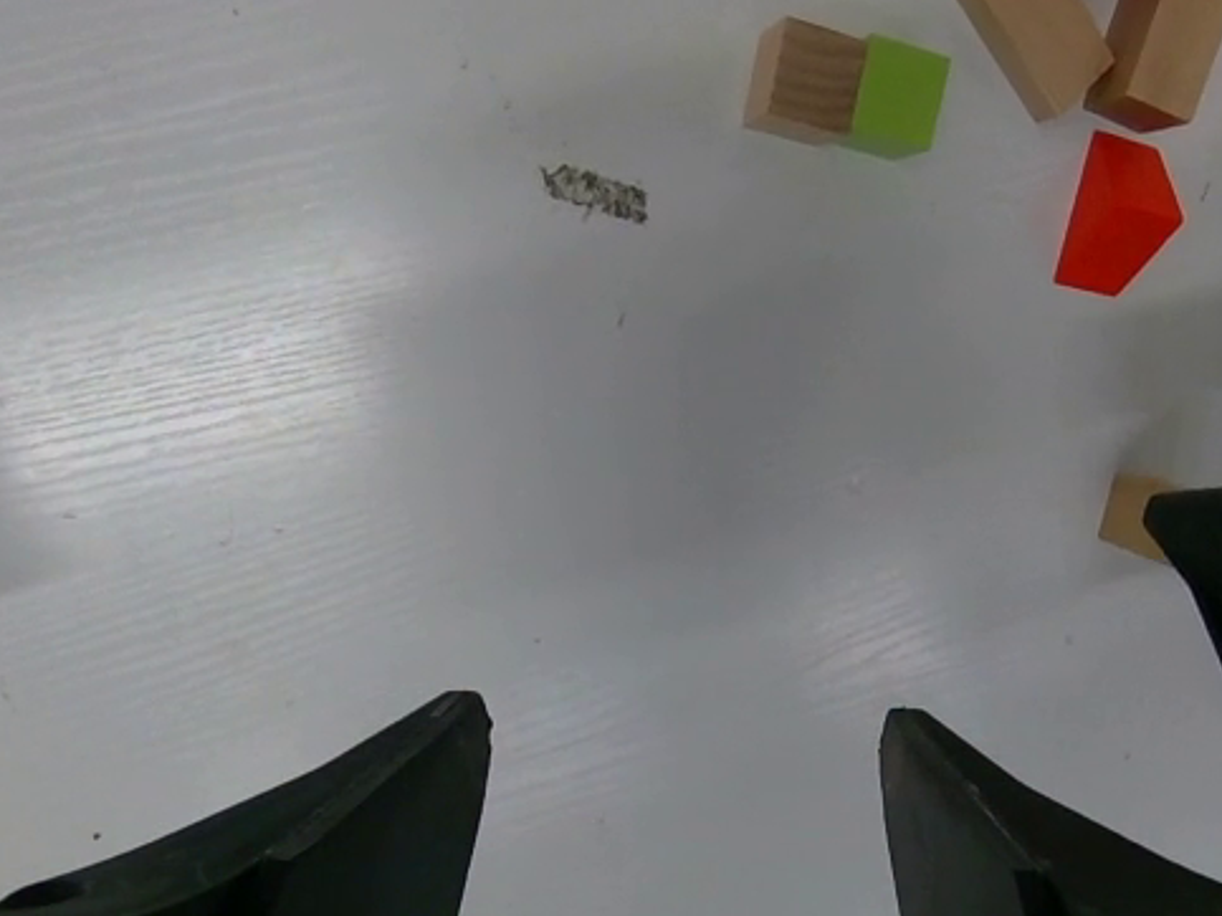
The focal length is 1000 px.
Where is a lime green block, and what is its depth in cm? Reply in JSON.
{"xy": [901, 87], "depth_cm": 27.5}
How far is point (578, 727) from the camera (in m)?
0.337
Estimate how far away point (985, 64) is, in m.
0.302
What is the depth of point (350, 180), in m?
0.270
